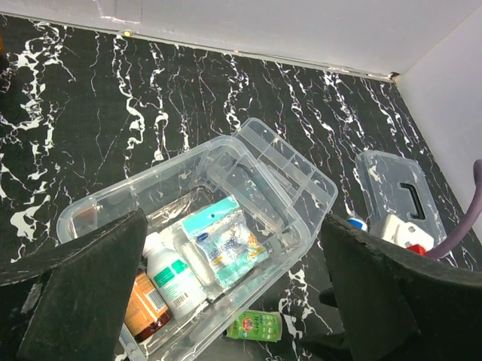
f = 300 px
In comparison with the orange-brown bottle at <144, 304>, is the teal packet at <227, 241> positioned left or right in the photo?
right
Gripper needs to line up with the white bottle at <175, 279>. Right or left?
left
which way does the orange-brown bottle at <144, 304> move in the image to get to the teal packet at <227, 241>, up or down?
up
